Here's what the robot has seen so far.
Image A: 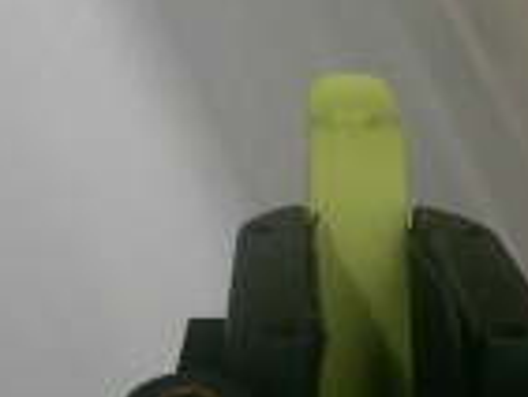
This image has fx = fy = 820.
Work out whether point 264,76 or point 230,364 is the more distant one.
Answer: Point 264,76
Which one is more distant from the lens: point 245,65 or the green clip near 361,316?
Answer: Point 245,65
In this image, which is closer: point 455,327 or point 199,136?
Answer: Point 455,327
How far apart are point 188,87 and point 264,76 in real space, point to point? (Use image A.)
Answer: Around 2.3 centimetres
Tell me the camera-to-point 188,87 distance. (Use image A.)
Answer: Around 25.2 centimetres
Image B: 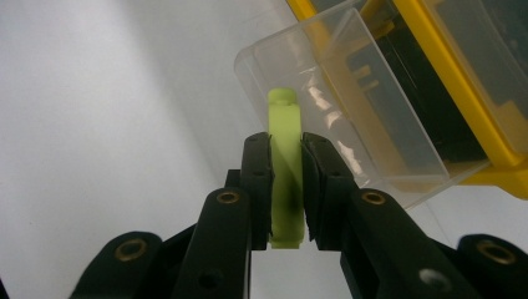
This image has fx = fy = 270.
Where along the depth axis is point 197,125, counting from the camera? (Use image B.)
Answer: Around 24.2 centimetres
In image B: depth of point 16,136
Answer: Around 22.6 centimetres
